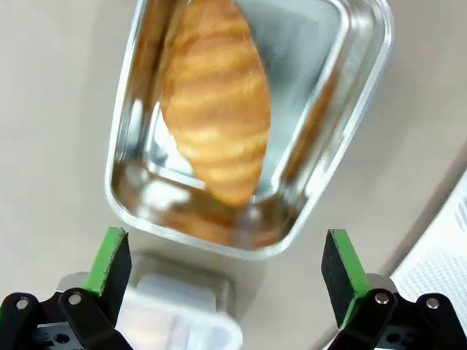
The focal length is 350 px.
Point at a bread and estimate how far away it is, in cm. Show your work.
Location: (215, 103)
Endpoints: (163, 97), (269, 97)
Apparent size = 269 - 163 = 106 px
Actual size: about 6.3 cm
Depth = focal length * actual size / apparent size = 350 * 6.3 / 106 = 20.8 cm
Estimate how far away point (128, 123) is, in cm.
21.2
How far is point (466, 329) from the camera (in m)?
0.345
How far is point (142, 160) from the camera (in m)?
0.254
